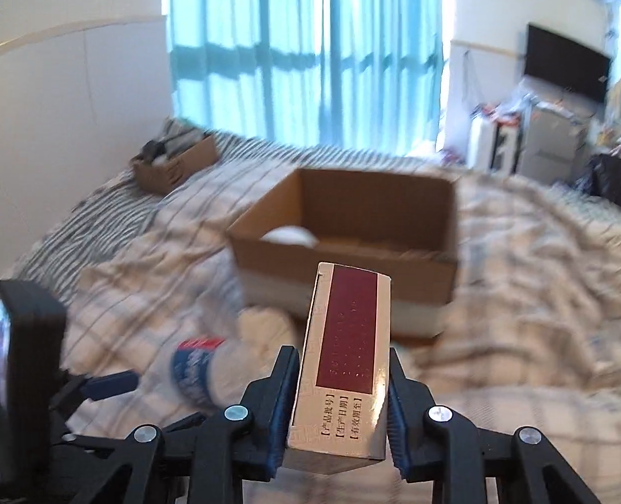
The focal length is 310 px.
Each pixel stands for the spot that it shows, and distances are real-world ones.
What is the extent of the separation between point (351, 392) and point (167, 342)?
31.1 cm

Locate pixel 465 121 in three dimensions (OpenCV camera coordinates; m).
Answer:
(1.137, -1.010, 1.950)

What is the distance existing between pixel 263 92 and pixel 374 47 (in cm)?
111.9

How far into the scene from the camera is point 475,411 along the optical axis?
17.9 centimetres

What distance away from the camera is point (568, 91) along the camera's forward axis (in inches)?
55.00

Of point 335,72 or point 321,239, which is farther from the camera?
point 335,72

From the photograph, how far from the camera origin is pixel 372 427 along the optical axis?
7.5 centimetres

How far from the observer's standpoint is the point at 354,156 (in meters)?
0.72

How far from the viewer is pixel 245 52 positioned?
1240 millimetres

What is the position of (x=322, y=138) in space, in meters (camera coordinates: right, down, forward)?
(0.084, -0.949, 2.456)

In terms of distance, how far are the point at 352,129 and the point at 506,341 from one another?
245.3 cm

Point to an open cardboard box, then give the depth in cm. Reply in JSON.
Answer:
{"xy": [352, 236], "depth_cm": 45.5}

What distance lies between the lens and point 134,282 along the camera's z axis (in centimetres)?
39.8

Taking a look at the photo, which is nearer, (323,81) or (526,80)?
(526,80)

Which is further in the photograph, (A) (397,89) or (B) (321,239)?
(A) (397,89)

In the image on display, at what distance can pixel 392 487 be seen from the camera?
14.6 centimetres

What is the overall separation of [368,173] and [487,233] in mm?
211

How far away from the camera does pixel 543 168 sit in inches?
60.11
